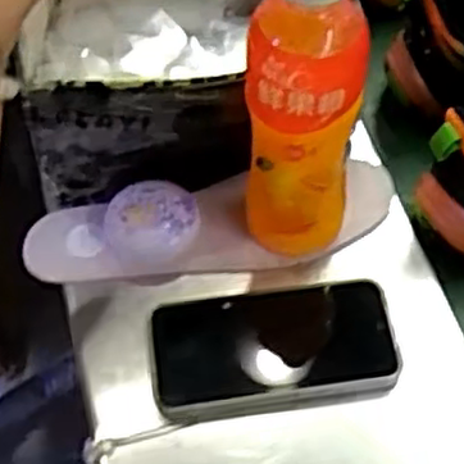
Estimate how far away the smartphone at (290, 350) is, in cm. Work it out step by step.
Opposite edges: (152, 368), (391, 329)
Actual size across the view ≈ 15.2 cm
Size in the image = √((391 - 152)² + (368 - 329)²) = 242 px
Focal length ≈ 870 px
Distance = focal length × actual size / size in the image = 870 × 15.2 / 242 = 54.6 cm
